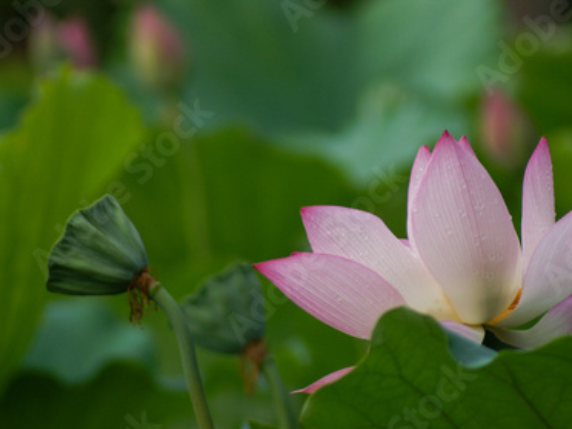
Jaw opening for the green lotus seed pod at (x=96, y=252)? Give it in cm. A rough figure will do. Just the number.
6
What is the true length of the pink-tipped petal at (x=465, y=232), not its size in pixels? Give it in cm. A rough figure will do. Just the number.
10
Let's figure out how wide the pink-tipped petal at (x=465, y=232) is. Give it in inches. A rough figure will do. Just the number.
2
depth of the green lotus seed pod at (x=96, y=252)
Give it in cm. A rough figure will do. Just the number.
84
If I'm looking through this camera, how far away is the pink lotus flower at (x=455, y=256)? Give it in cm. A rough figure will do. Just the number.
82
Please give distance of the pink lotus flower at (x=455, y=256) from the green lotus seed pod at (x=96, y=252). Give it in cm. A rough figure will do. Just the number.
20
